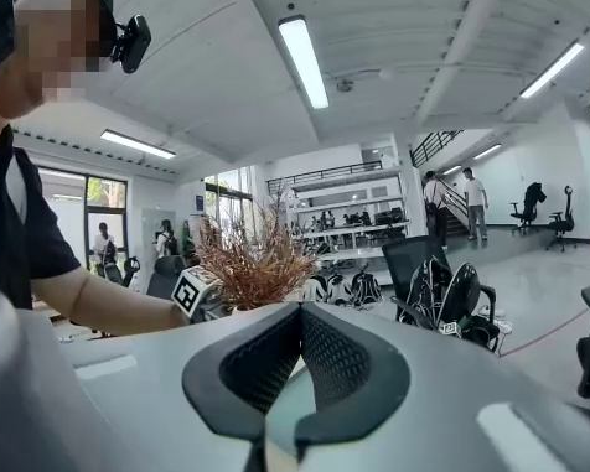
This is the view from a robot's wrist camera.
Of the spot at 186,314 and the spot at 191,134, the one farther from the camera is the spot at 191,134.
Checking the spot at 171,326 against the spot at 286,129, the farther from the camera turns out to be the spot at 286,129.
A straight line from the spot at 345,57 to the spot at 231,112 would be one hundred sixty-seven centimetres long.
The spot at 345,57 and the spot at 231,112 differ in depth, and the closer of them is the spot at 345,57.
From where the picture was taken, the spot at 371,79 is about one hundred seventy-eight centimetres away.
